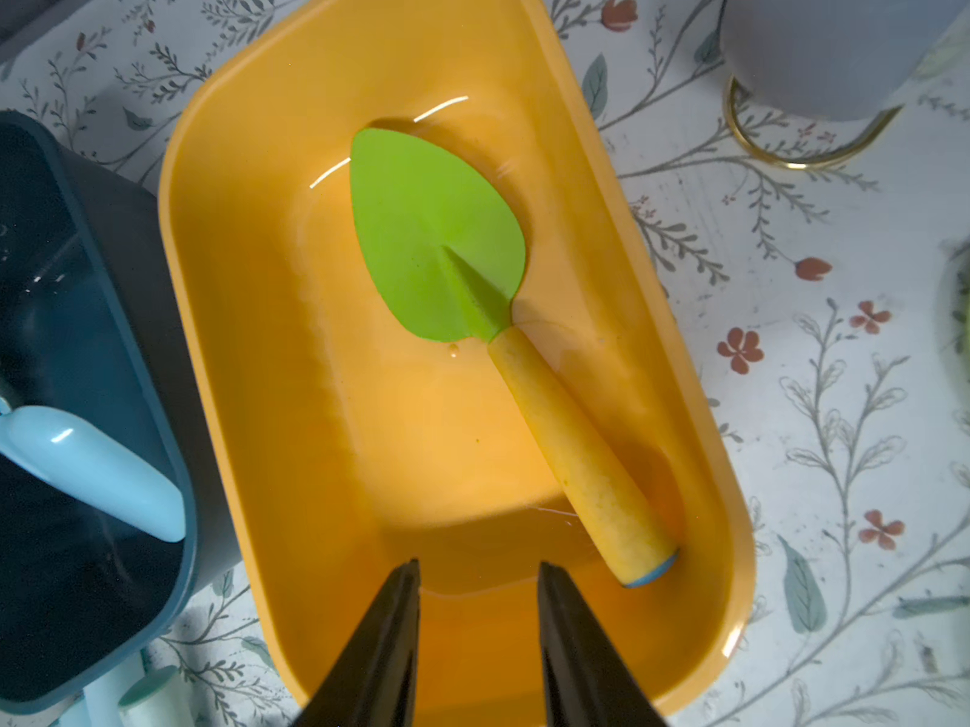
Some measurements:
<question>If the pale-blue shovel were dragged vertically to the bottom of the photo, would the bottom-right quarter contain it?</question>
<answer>no</answer>
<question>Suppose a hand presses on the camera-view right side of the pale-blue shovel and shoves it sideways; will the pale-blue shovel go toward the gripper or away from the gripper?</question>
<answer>away from the gripper</answer>
